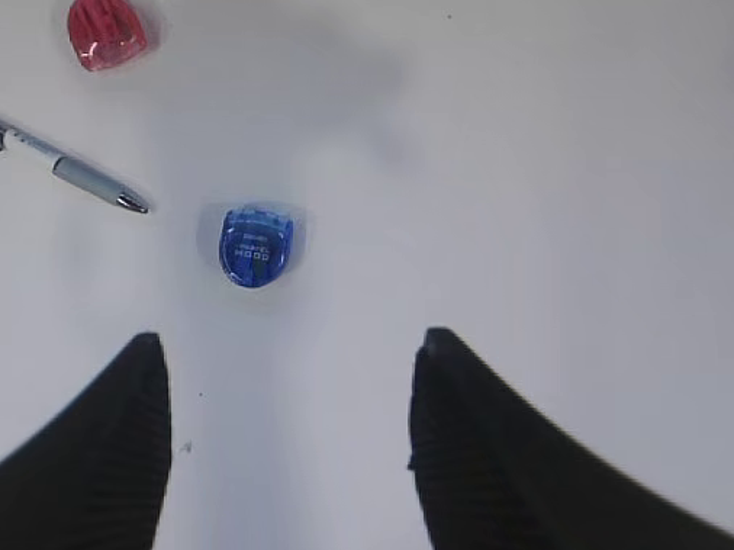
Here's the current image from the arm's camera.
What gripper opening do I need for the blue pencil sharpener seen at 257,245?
0.04 m
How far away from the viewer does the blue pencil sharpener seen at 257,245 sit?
0.37 m
